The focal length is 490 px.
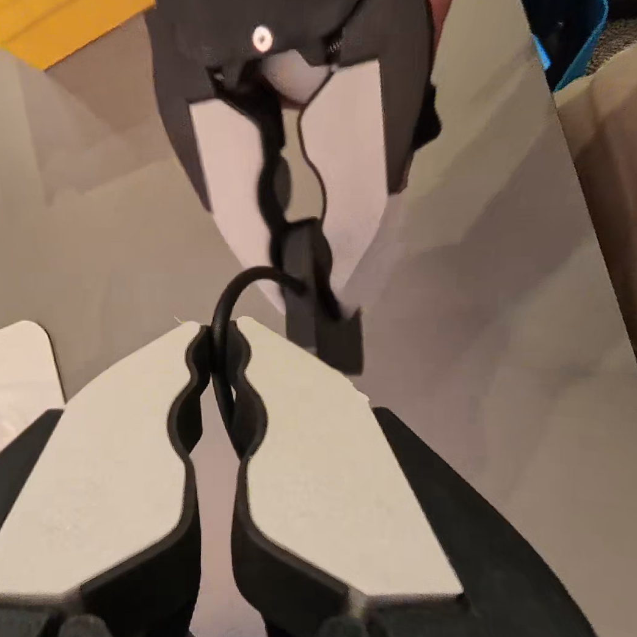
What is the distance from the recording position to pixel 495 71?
354mm

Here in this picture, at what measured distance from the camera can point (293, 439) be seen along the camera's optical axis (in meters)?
0.086

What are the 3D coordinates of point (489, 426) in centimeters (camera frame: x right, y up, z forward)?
(10.2, -7.2, 33.7)

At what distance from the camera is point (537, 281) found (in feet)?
1.112

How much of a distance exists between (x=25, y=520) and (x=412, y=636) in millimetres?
54

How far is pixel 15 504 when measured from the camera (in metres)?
0.064

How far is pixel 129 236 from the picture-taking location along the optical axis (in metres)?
0.399

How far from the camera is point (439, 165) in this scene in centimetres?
35.6

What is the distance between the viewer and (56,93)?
424mm

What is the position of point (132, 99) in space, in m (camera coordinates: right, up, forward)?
(-0.160, 0.180, 0.407)

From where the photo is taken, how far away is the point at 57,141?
420mm

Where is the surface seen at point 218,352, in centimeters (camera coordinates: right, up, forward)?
(-2.8, -1.0, 12.8)

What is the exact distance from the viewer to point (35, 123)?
0.427 metres
